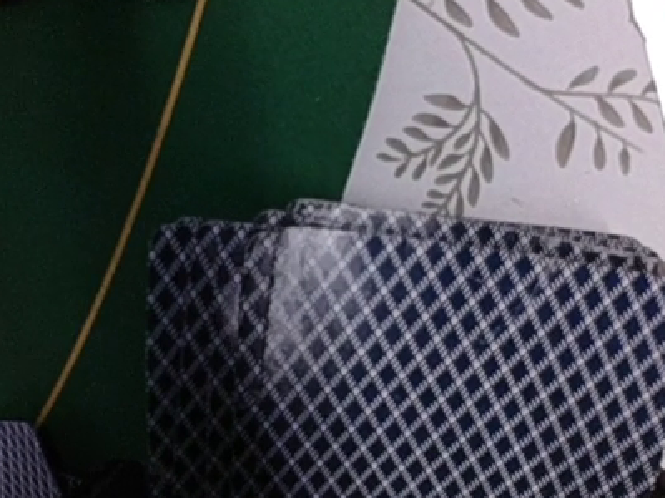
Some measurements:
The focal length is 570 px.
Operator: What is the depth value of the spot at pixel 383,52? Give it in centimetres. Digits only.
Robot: 9.3
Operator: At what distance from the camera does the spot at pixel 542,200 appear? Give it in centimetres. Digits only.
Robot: 9.3
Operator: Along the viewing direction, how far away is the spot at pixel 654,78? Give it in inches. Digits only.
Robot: 3.5
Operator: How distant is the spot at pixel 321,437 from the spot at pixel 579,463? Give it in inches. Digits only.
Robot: 1.4
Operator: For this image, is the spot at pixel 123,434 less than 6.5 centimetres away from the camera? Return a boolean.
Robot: false
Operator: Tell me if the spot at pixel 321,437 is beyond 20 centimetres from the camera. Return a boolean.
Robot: false
